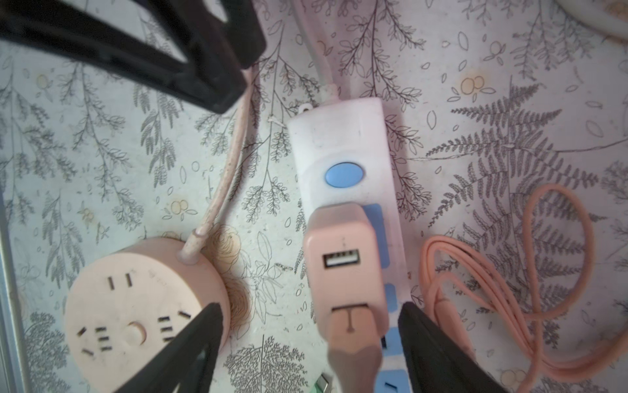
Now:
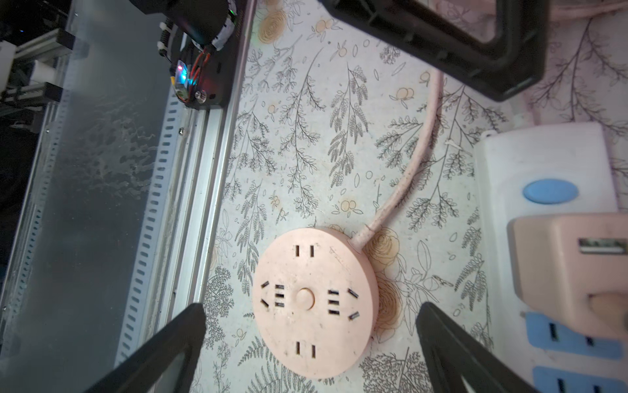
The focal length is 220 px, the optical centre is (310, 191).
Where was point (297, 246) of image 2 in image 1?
[110, 277]
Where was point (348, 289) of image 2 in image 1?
[179, 311]
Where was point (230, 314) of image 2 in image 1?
[69, 362]
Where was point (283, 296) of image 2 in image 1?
[107, 338]
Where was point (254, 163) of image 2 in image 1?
[40, 167]
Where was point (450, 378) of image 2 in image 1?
on the gripper
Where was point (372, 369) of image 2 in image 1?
[235, 364]
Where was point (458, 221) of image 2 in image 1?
[290, 206]
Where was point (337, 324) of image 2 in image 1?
hidden
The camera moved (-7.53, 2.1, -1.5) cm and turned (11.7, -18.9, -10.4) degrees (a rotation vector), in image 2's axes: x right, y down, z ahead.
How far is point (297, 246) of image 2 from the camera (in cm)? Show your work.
In image 1: (110, 277)
Lens distortion: small
Corrected for the turn = (110, 277) rotated by (-11.7, 18.9, 10.4) degrees = (192, 280)
Parallax in x = 192 - 297 = -105 px
Pixels from centre = 192 - 310 = -118 px
Depth = (focal length * move right - pixels from centre * move ahead) / parallax = (220 * (-7.53) - (-118) * (-1.5)) / (-105) = (-1656.6 - 177) / (-105) = -1833.6 / (-105) = 17.5 cm
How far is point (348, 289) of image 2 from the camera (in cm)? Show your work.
In image 1: (179, 311)
Lens distortion: small, but non-square pixels can throw off triangulation
Estimated depth ~ 15.5 cm
